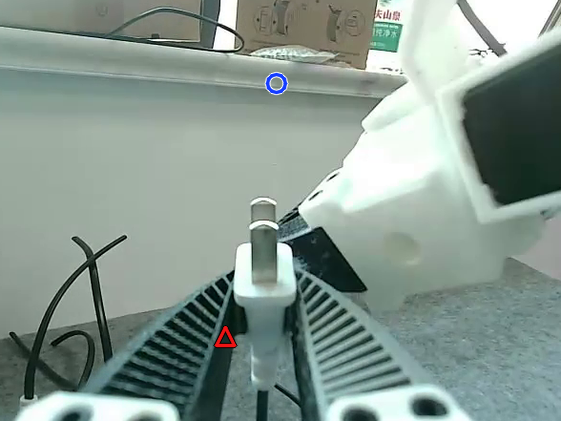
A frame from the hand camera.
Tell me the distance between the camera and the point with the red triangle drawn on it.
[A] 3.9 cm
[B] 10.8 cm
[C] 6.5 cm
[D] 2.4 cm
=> B
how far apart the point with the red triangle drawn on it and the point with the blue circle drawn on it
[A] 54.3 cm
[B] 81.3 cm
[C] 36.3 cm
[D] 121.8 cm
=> C
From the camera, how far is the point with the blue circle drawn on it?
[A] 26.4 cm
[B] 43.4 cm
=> B
